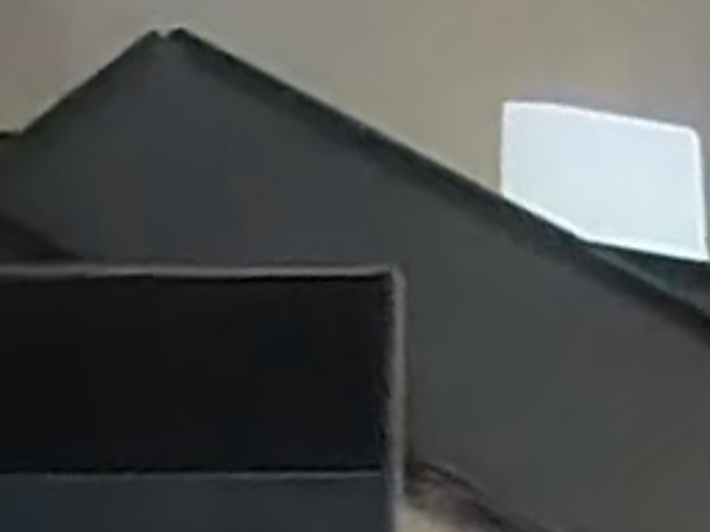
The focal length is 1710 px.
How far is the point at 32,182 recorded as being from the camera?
2.563ft

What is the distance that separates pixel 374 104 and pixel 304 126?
517mm

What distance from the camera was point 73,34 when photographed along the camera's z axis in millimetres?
1207

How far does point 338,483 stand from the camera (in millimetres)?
693

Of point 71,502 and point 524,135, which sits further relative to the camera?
point 524,135

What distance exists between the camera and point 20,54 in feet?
3.932

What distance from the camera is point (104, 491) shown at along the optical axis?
2.278 ft

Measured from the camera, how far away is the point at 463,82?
131.3 cm

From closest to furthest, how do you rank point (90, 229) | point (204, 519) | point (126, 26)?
point (204, 519) < point (90, 229) < point (126, 26)

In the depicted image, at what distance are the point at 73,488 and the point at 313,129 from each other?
0.671ft

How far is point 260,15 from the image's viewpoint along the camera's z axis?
123.6 centimetres

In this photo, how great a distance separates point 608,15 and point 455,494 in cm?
69.4

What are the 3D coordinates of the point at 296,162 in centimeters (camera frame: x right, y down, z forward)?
(-2.6, -4.7, 78.9)

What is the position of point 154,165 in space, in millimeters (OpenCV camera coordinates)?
(-91, -45, 792)

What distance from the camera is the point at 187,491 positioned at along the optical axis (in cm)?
69.3

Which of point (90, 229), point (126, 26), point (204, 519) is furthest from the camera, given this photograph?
point (126, 26)

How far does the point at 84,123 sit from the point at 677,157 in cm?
28.1

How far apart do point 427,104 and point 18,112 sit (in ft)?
0.999

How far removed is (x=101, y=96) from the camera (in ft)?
2.654

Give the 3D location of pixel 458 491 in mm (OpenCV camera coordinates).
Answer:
(42, 91, 688)

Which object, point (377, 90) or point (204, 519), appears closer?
point (204, 519)

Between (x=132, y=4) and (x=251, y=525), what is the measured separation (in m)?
0.598

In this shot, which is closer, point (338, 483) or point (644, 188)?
point (338, 483)
